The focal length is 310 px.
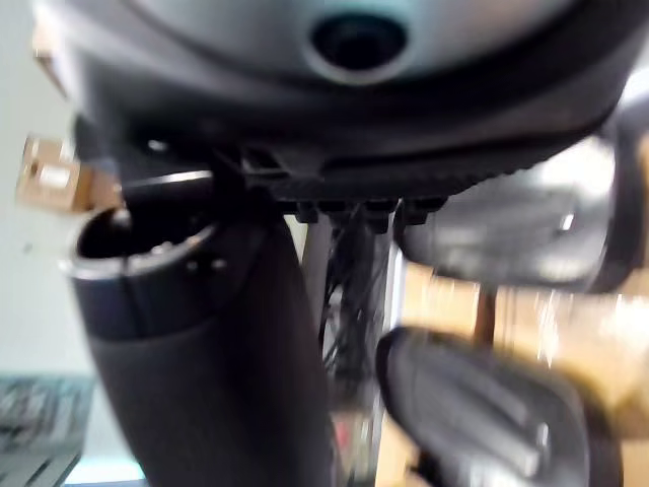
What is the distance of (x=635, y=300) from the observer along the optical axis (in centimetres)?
20.4

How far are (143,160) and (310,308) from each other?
4.7 cm

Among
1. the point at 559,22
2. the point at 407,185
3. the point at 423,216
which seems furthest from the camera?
the point at 423,216

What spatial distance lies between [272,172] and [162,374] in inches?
1.57

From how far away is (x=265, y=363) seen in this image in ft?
0.200

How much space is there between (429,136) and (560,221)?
9.78 inches

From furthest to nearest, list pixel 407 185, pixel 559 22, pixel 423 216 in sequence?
pixel 423 216
pixel 407 185
pixel 559 22

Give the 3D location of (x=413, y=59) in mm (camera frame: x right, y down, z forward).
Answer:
(11, -26, 42)

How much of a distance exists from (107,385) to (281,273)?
0.036m

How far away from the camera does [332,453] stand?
3.29 inches

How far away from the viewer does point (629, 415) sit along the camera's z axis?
201 millimetres

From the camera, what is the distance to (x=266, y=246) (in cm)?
6.0

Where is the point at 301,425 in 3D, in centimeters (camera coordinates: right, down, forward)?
(-0.7, 4.1, 7.2)

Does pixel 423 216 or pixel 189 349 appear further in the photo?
pixel 423 216

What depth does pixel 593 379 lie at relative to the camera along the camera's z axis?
8.67 inches

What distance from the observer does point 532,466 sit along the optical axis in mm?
242

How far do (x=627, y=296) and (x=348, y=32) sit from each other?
270mm

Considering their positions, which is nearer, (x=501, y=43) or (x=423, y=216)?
(x=501, y=43)

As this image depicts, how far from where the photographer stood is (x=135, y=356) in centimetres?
5.1

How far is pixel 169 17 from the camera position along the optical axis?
1.50 inches

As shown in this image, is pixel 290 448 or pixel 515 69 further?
pixel 290 448

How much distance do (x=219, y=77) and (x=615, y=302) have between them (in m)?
0.282

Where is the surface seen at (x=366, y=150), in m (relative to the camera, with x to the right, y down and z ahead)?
(0.006, -0.017, 0.053)
